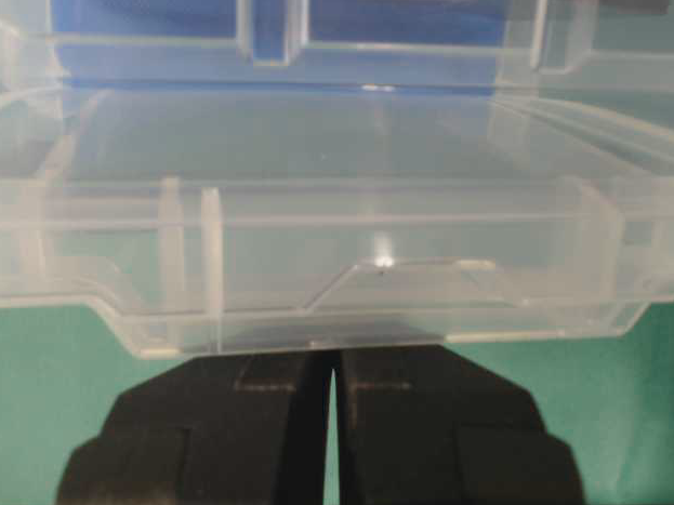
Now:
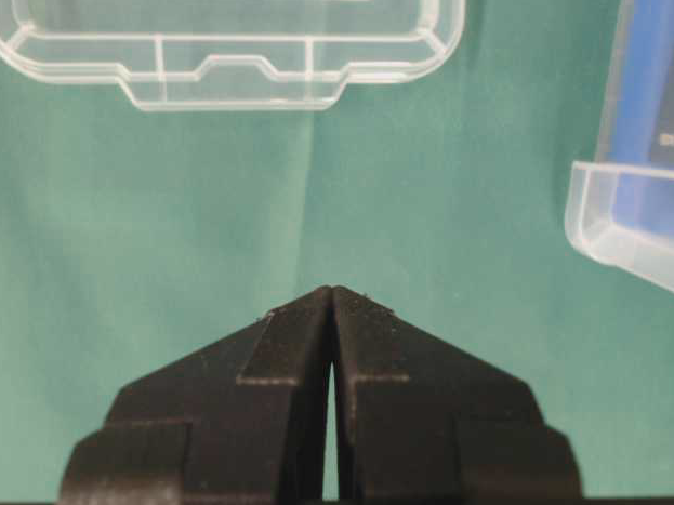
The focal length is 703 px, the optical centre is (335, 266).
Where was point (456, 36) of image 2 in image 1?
out of view
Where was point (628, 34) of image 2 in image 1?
out of view
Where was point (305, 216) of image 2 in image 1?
out of view
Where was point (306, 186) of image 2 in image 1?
out of view
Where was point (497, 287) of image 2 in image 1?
out of view
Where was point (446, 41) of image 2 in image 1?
out of view
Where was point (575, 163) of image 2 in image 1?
out of view
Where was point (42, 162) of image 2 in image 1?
out of view
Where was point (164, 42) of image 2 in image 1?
out of view
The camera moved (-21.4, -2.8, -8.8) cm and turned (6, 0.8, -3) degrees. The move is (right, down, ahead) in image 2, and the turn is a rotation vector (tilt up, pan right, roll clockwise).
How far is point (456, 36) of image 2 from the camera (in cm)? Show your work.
Match in image 1: out of view, so can't triangulate
Depth by eye ≈ 29.4 cm
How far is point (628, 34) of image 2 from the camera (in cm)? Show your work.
Match in image 1: out of view, so can't triangulate
Depth by eye ≈ 31.4 cm
